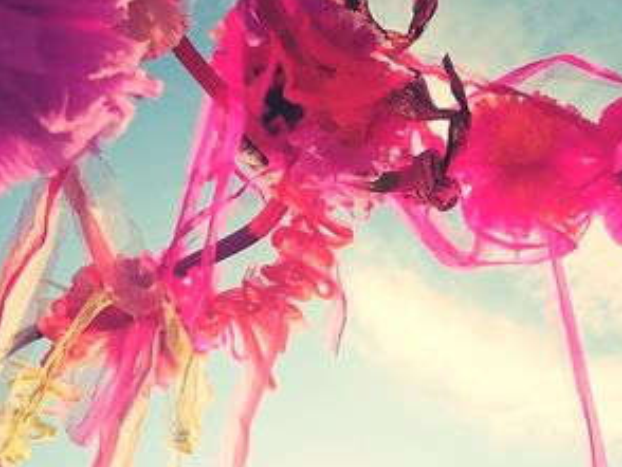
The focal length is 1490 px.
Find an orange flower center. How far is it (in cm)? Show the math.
Pixel: (521, 136)
Edge pixels: (496, 163), (544, 115)
Size in pixels = sqrt((544 - 496)^2 + (163 - 115)^2) = 68 px
Actual size: about 3.7 cm
Depth = focal length * actual size / size in pixels = 1490 * 3.7 / 68 = 81.1 cm
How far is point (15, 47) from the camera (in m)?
0.622
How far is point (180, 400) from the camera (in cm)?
75.5
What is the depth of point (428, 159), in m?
0.787
